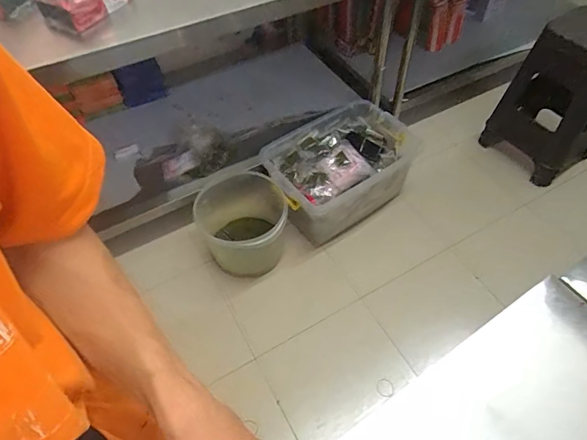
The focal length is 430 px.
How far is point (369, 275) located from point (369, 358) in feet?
0.92

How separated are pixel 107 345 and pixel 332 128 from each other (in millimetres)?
1422

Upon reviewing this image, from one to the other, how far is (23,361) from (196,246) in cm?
128.0

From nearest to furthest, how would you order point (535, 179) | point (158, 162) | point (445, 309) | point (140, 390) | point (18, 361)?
1. point (18, 361)
2. point (140, 390)
3. point (445, 309)
4. point (158, 162)
5. point (535, 179)

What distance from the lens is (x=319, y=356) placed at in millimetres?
1411

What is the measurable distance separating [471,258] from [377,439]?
1.20m

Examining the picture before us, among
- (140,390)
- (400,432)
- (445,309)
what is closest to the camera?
(140,390)

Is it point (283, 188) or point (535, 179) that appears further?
point (535, 179)

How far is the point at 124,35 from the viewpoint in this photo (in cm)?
111.8

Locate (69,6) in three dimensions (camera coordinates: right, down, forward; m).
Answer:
(-0.498, -0.476, 0.964)

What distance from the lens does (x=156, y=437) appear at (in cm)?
44.9

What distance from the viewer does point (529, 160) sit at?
5.907 ft

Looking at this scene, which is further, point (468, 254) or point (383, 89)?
point (383, 89)

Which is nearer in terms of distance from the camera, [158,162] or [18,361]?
[18,361]

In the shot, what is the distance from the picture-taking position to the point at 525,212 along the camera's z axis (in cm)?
165.4

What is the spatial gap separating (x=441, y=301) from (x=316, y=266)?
17.61 inches

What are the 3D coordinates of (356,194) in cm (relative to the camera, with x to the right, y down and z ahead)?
(21.7, -8.7, 144.6)

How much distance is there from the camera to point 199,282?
4.951 ft

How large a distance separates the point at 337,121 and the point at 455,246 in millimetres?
657

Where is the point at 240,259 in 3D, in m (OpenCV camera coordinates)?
(-0.187, 0.141, 1.534)

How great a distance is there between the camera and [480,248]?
5.113 feet

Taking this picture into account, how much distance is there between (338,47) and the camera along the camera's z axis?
2.11m

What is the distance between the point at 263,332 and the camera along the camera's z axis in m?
1.47
